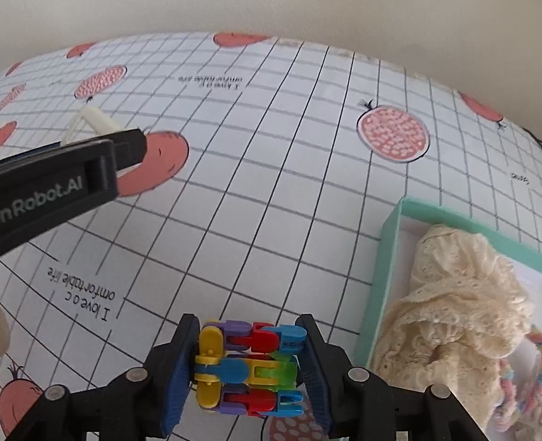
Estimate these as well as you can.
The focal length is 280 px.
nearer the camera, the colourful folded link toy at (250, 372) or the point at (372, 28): colourful folded link toy at (250, 372)
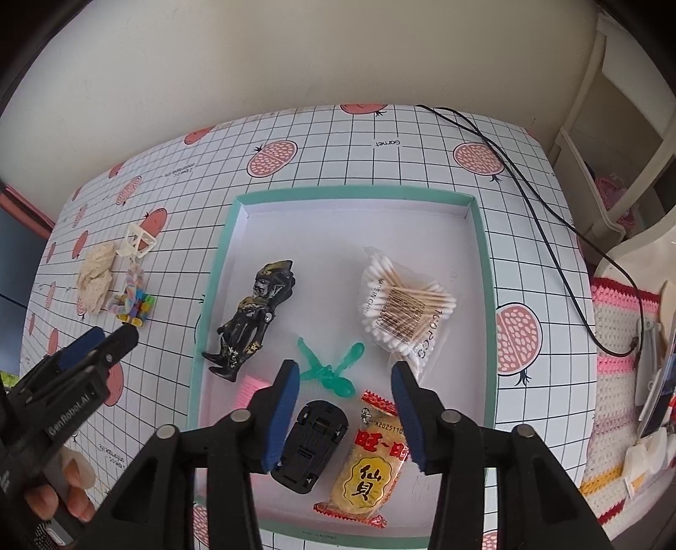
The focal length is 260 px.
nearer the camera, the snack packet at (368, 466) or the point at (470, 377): snack packet at (368, 466)
